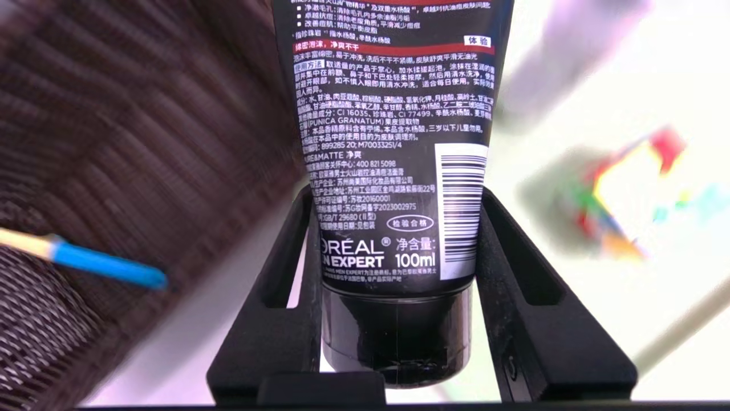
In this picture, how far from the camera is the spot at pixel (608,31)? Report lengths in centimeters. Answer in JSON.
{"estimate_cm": 28.0}

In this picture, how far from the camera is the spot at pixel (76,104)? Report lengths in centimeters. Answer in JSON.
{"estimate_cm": 26.5}

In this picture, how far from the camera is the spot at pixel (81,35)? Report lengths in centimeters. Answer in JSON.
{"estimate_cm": 23.4}

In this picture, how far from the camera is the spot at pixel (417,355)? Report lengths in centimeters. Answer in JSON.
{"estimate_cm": 9.6}

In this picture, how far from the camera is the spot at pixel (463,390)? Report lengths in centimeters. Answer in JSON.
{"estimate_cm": 26.7}

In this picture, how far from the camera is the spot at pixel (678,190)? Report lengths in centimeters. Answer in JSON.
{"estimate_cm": 22.0}

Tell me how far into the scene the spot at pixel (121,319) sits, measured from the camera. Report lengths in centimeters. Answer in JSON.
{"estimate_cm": 29.3}

